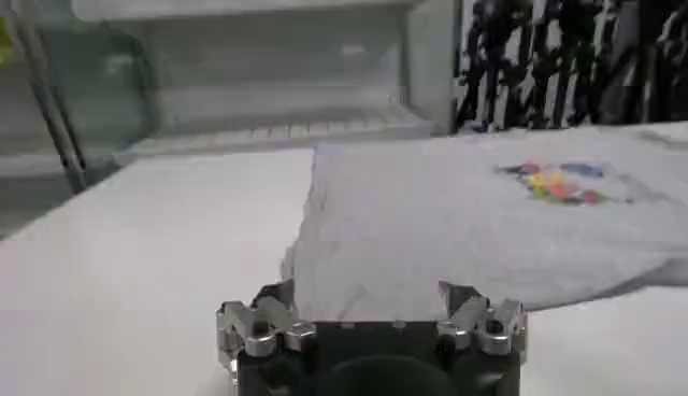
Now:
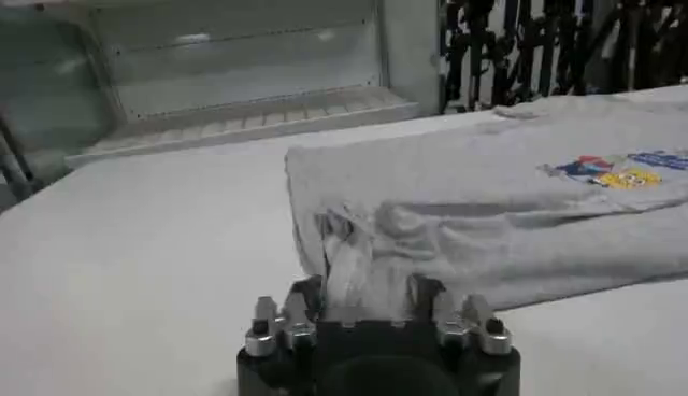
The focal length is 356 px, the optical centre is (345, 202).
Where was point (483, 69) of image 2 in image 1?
[498, 93]
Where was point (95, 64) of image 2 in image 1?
[143, 69]
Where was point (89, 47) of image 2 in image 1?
[140, 55]
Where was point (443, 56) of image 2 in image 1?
[457, 79]
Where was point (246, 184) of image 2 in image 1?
[269, 186]
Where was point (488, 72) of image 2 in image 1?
[502, 97]
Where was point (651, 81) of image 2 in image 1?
[667, 113]
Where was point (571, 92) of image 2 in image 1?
[586, 119]
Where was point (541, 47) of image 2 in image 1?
[557, 76]
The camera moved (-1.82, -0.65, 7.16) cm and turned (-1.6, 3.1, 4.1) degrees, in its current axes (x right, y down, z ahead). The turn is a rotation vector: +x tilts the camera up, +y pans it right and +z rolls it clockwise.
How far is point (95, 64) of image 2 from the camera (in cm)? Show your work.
In image 1: (143, 69)
Lens distortion: small
With the camera's turn undone = (143, 69) rotated by (1.6, -3.1, -4.1) degrees = (104, 69)
Disparity in x = 104 - 95 = 9 px, too small to triangulate
Depth ≈ 108.9 cm
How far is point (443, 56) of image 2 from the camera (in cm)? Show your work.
In image 1: (457, 79)
Lens distortion: small
With the camera's turn undone = (457, 79) rotated by (1.6, -3.1, -4.1) degrees = (428, 63)
Disparity in x = 428 - 443 = -15 px
Pixels from centre = 428 - 345 = 83 px
Depth = (focal length * move right - pixels from centre * move ahead) / disparity = (356 * (-1.82) - 83 * 7.16) / (-15) = (-647.92 - 594.28) / (-15) = -1242.2 / (-15) = 82.8 cm
